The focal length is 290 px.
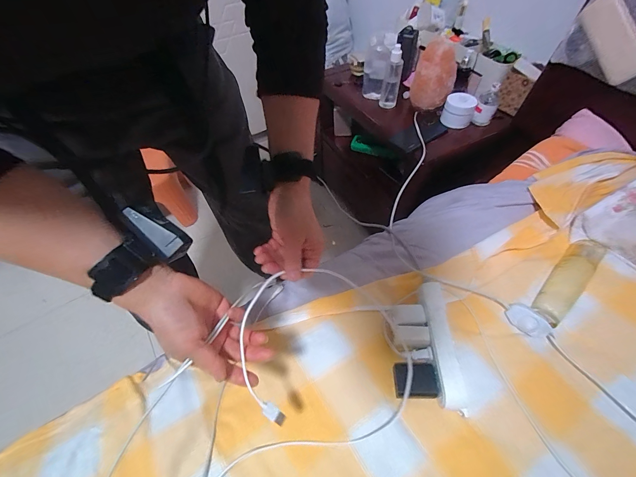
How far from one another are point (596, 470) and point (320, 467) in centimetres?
33.4

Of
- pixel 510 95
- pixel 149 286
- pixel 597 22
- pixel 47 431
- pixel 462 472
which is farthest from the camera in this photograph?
pixel 510 95

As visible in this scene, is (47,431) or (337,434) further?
(47,431)

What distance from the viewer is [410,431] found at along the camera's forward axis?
38.8 cm

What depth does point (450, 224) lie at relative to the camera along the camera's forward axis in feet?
1.974

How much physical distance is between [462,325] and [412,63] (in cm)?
90.9

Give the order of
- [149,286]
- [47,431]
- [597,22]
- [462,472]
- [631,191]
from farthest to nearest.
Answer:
[597,22] → [631,191] → [47,431] → [462,472] → [149,286]

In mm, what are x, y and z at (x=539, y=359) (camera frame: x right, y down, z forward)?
(327, 178, 434)

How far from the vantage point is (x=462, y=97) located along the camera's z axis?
80.3 centimetres

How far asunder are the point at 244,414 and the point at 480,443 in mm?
311

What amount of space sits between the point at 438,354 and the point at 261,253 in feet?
0.910

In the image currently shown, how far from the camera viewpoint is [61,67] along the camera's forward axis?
31.0 cm

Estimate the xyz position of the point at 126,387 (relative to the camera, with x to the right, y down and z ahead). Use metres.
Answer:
(-0.309, 0.240, 0.476)

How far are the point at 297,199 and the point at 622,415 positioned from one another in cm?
51.6

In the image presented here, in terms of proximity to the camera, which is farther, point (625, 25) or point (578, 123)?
point (578, 123)

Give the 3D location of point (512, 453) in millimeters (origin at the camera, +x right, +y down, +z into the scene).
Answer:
(244, 270, 370)

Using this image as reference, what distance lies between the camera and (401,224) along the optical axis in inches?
26.41

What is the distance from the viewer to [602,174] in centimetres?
57.6

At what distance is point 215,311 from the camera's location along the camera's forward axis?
0.350 metres

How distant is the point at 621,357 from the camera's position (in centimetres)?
42.7

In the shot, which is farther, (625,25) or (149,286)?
(625,25)

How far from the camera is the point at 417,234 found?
0.613 m

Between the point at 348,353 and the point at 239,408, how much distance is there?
0.174 meters
